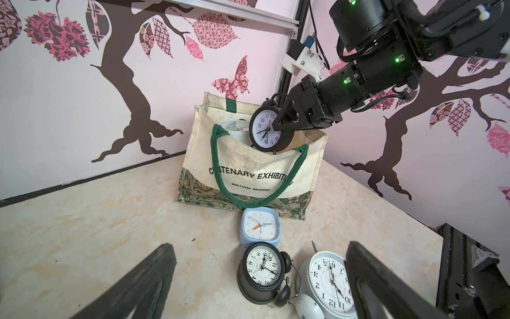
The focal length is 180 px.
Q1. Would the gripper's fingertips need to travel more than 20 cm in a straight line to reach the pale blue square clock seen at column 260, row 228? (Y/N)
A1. Y

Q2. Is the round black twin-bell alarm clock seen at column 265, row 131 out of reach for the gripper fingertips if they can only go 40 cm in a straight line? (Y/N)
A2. N

